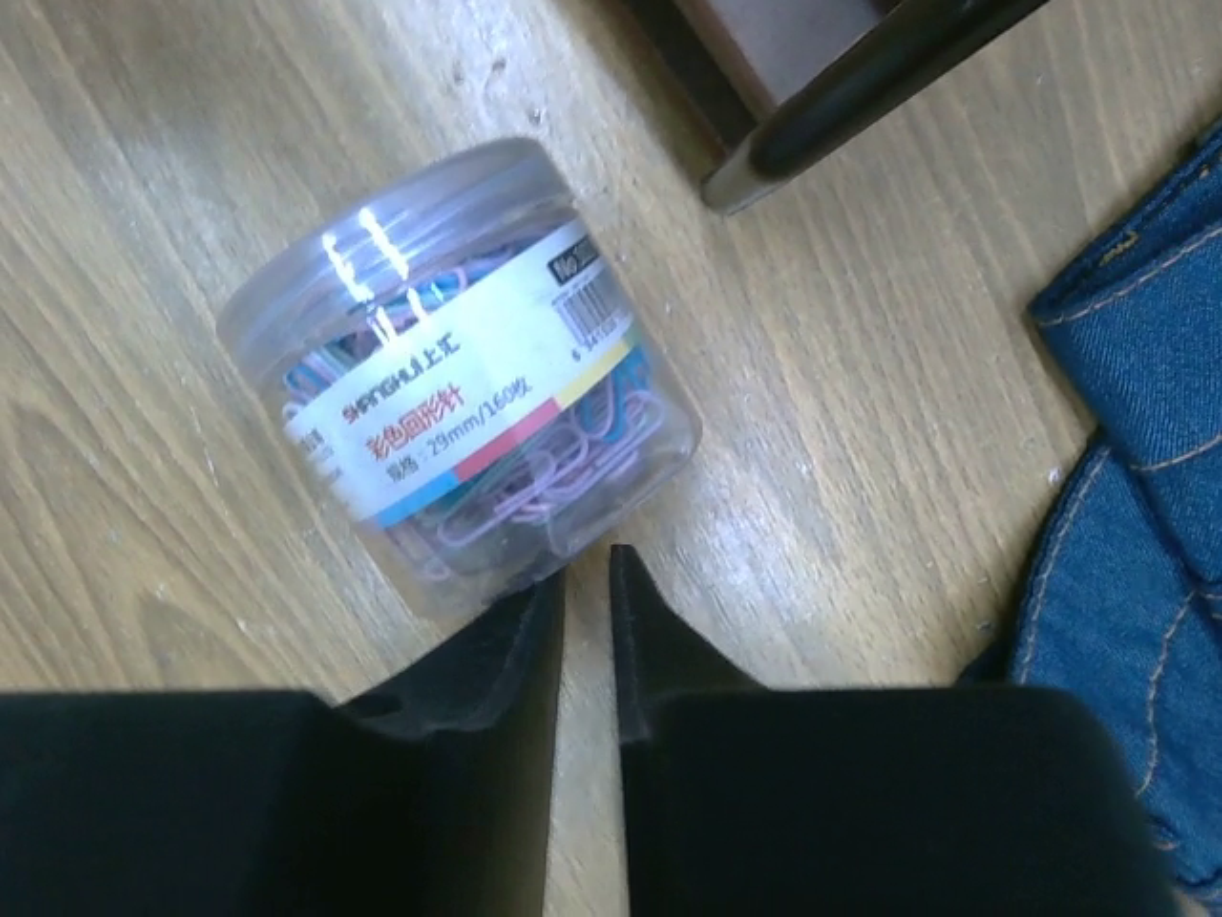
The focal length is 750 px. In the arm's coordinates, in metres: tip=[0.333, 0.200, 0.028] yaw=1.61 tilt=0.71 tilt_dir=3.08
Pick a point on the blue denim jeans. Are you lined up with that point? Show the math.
Blue denim jeans: pixel (1121, 602)
Going straight down, the gripper lands at: (582, 541)
Offset right in the image ≈ 0.120 m
Offset up in the image ≈ -0.016 m
Image right, in the arm's axes = (cos(yaw), sin(yaw)) = (cos(1.61), sin(1.61)) = (-0.039, 0.999)
Image up, in the arm's axes = (-sin(yaw), cos(yaw)) = (-0.999, -0.039)
Move = offset right * image right + offset up * image up = 0.120 * (-0.039, 0.999) + (-0.016) * (-0.999, -0.039) = (0.011, 0.121) m
Target = tip + move = (0.333, 0.200) + (0.011, 0.121) = (0.344, 0.321) m
Length of the move = sqrt(0.011^2 + 0.121^2) = 0.121 m
Lined up (within 0.02 m)? 0.121 >= 0.02, so no
